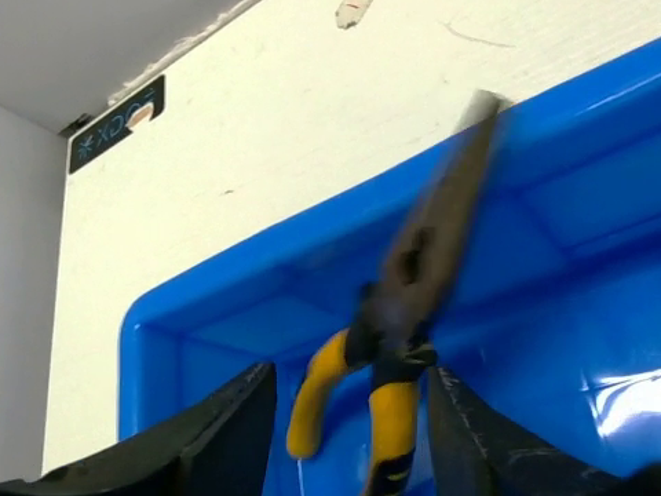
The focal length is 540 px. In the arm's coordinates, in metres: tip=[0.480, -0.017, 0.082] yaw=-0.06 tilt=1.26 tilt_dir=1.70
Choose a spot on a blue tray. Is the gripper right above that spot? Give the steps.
Blue tray: at (215, 291)
Where the gripper would land: (442, 410)
Gap right in the picture ≈ -0.045 m
Gap up in the picture ≈ 0.031 m
Picture right, in the arm's axes = (cos(yaw), sin(yaw)) = (cos(-0.06), sin(-0.06)) = (0.998, -0.060)
Picture up, in the arm's axes = (-sin(yaw), cos(yaw)) = (0.060, 0.998)
Move = gap right × picture right + gap up × picture up = -0.045 × (0.998, -0.060) + 0.031 × (0.060, 0.998) = (-0.043, 0.034) m
Goal = tip + move = (0.480, -0.017) + (-0.043, 0.034) = (0.437, 0.017) m
Length of the move = √((-0.043)² + 0.034²) = 0.055 m
Lined up (within 0.02 m)? 0.055 ≥ 0.02, so no
